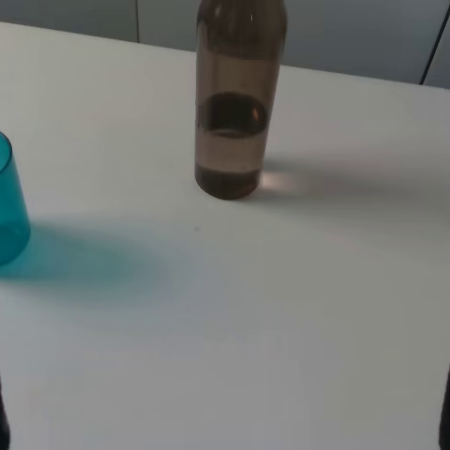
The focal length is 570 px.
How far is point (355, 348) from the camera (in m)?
0.422
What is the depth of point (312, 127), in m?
0.583
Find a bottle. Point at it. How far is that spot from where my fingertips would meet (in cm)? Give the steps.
Where the fingertips would meet: at (217, 368), depth ≈ 12.0 cm
Bottle: at (242, 33), depth ≈ 38.7 cm
Ahead = object depth − fingertip depth = 38.7 − 12.0 = 26.7 cm
Right of the fingertips ≈ 2.2 cm
Down from the fingertips ≈ -16.0 cm
Distance = √(ahead² + right² + down²) = √(26.7² + 2.2² + (-16.0)²) = 31.2 cm
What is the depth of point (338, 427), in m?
0.383
